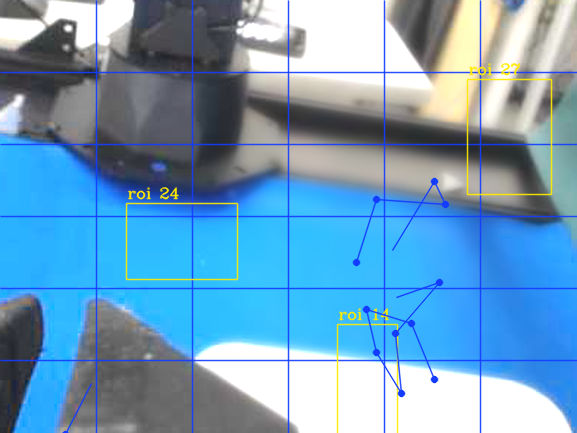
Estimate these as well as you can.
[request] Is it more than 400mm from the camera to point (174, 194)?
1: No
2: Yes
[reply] 2: Yes
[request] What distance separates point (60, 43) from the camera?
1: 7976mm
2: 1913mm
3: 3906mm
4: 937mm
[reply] 4: 937mm
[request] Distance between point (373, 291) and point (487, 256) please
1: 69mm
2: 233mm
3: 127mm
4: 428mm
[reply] 3: 127mm
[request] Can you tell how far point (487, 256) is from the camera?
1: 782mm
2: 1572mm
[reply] 1: 782mm
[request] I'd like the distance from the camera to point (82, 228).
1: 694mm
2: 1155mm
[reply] 1: 694mm
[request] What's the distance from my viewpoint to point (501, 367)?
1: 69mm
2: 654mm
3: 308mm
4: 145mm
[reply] 2: 654mm
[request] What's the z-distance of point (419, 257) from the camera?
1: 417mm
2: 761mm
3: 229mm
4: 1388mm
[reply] 2: 761mm
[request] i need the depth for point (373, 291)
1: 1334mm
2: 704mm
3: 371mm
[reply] 2: 704mm
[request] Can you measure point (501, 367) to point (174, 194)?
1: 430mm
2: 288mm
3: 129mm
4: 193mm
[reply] 2: 288mm
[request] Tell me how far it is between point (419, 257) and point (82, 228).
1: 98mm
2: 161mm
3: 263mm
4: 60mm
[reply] 3: 263mm
